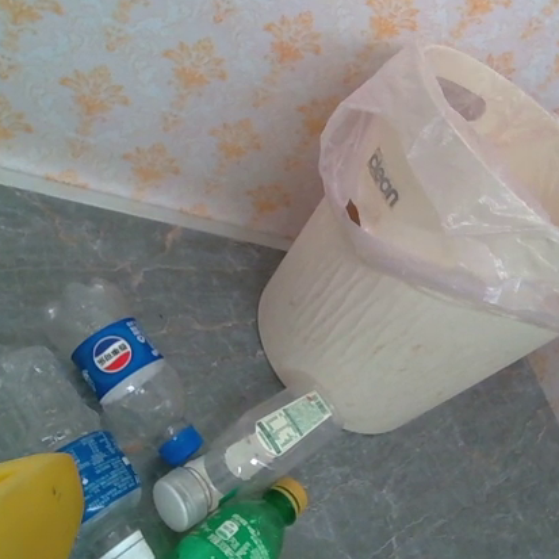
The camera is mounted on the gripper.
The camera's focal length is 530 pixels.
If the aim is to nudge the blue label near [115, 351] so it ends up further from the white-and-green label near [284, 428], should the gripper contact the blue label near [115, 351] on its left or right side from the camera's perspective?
Right

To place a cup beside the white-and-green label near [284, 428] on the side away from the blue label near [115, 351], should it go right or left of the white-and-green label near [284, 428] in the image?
Right

